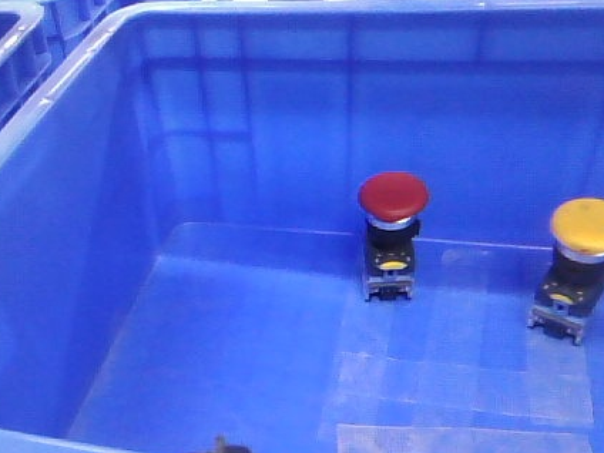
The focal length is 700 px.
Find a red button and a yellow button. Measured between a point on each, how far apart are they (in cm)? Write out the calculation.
Red button: pixel (393, 195), depth ≈ 40.3 cm
Yellow button: pixel (593, 225), depth ≈ 36.0 cm
Offset across the image ≈ 9.2 cm
Depth offset = 40.3 − 36.0 = 4.3 cm
Distance = √(offset across the image² + depth offset²) = √(9.2² + 4.3²) = 10.2 cm
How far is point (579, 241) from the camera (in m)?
0.357
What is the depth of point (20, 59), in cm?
42.3
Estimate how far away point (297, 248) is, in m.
0.496
